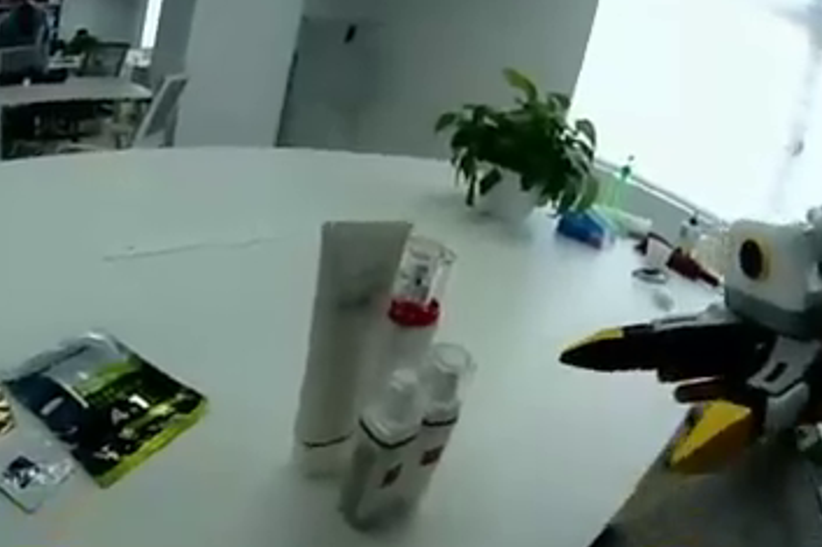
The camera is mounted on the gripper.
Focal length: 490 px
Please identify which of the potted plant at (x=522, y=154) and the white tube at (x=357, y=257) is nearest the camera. the white tube
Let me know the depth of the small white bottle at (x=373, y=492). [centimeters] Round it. 29 centimeters
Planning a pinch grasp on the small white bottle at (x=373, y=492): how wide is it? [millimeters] 33 millimeters
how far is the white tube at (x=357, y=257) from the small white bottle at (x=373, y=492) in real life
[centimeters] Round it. 14 centimeters
